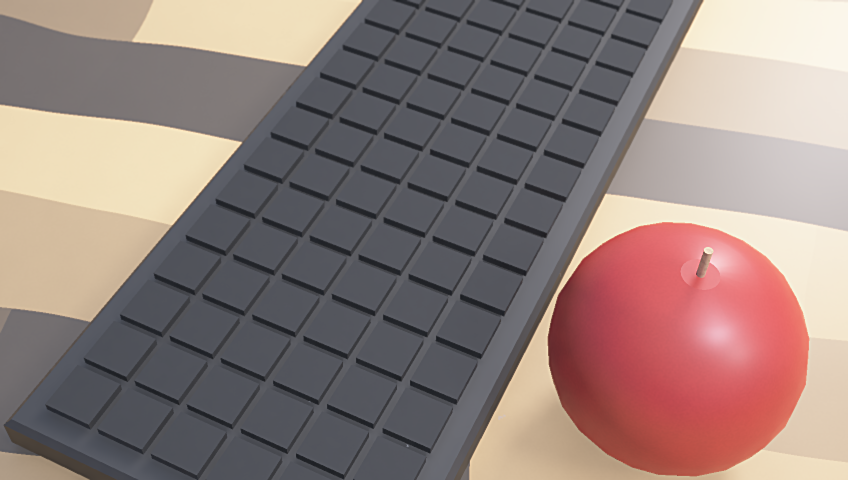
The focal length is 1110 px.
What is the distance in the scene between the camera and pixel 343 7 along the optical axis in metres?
0.49

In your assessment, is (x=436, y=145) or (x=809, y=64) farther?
(x=809, y=64)

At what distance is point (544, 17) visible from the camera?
18.42 inches

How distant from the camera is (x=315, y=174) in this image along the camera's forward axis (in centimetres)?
40.1

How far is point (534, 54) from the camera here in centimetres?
44.8

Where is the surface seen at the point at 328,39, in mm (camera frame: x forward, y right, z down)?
(477, -41, -86)

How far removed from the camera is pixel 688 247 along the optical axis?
31.5 centimetres

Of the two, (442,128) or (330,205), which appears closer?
(330,205)

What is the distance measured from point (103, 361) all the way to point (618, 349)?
15.9 centimetres

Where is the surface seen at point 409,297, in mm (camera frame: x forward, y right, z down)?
(366, -5, 19)

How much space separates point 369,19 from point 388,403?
0.605 ft

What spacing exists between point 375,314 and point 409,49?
0.433ft

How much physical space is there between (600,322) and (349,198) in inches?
4.73

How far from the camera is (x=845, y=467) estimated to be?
34.8cm

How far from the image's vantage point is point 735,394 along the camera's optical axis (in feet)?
0.98

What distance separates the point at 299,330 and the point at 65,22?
20.7 cm

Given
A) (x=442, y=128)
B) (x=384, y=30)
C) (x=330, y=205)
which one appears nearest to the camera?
(x=330, y=205)

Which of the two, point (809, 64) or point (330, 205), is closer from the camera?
point (330, 205)

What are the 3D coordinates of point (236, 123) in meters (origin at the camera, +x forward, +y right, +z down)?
(0.442, -0.075, -0.046)

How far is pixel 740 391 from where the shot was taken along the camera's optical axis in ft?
0.98

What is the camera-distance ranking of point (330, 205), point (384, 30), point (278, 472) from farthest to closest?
point (384, 30), point (330, 205), point (278, 472)

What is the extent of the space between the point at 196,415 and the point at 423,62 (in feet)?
0.58

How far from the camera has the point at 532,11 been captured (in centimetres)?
46.8
